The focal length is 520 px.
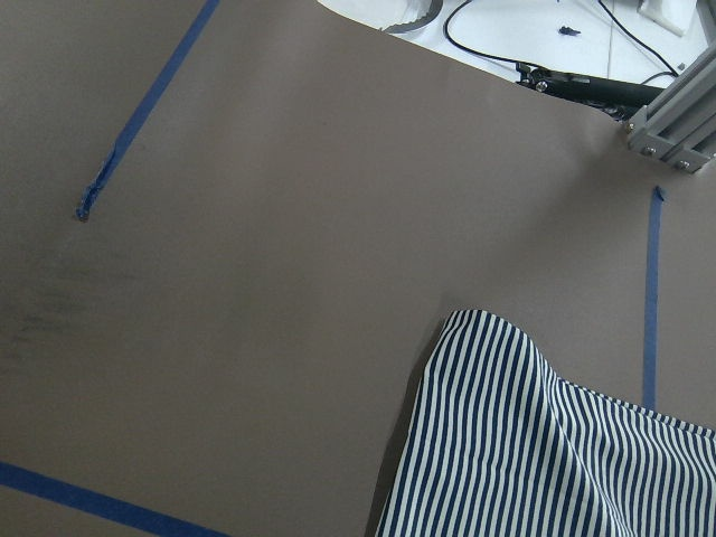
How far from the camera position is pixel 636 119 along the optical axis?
445mm

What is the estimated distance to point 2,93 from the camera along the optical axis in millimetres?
352

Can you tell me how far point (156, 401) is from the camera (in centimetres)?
29.5

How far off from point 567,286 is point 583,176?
10.6 centimetres

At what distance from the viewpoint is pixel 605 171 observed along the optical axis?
43.5 cm

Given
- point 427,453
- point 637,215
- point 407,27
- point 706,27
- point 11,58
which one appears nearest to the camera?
point 427,453

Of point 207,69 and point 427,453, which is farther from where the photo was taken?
point 207,69

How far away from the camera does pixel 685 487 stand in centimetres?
33.7

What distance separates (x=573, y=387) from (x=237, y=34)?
0.37 m

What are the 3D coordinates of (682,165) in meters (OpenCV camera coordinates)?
(0.276, -0.091, 0.442)

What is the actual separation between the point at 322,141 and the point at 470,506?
267 mm

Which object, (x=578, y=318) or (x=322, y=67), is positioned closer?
(x=578, y=318)

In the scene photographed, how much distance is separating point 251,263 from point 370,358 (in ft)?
0.33

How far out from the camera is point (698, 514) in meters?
0.33

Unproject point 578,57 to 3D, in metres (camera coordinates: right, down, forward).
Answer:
(0.277, -0.269, 0.653)

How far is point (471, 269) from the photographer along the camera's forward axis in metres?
0.37

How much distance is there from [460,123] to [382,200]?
10.6cm

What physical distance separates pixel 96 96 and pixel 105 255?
0.409 ft

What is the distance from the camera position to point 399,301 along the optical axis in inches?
13.83

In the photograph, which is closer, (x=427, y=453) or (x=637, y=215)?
(x=427, y=453)

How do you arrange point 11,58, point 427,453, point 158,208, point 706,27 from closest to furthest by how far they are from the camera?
point 427,453 → point 158,208 → point 11,58 → point 706,27

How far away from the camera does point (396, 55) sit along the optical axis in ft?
1.45

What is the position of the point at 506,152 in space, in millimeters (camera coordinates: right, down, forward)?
(120, -97, 423)
